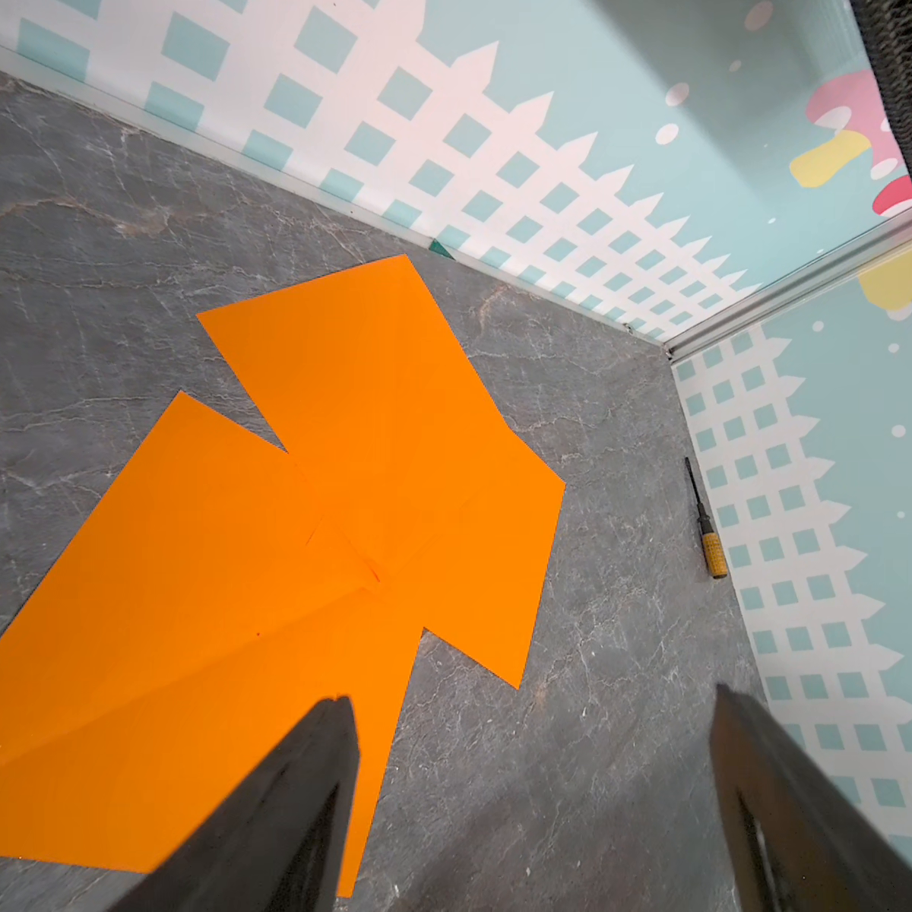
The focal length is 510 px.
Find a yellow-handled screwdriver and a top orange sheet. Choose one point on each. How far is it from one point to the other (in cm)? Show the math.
Yellow-handled screwdriver: at (704, 520), depth ≈ 69.8 cm
Top orange sheet: at (253, 577), depth ≈ 28.1 cm
Offset across the image ≈ 39.5 cm
Depth offset = 69.8 − 28.1 = 41.7 cm
Total distance = √(offset across the image² + depth offset²) = √(39.5² + 41.7²) = 57.4 cm
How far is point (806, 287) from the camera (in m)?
0.743
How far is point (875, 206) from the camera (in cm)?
63.9
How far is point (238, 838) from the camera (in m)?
0.063
